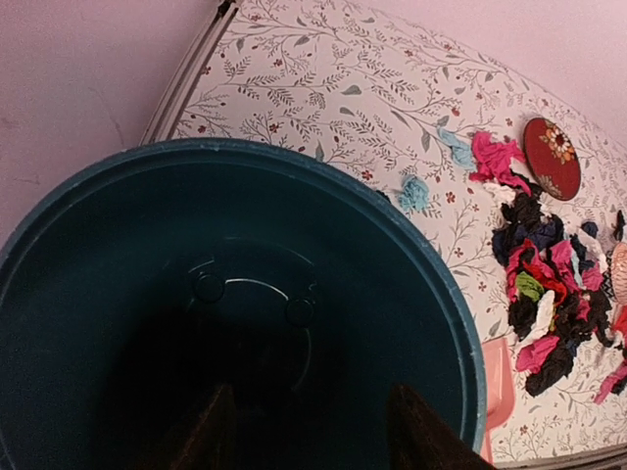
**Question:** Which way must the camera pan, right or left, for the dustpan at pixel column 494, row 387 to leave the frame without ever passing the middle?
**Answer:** Left.

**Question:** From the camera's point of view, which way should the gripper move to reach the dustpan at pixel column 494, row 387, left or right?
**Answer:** Right.

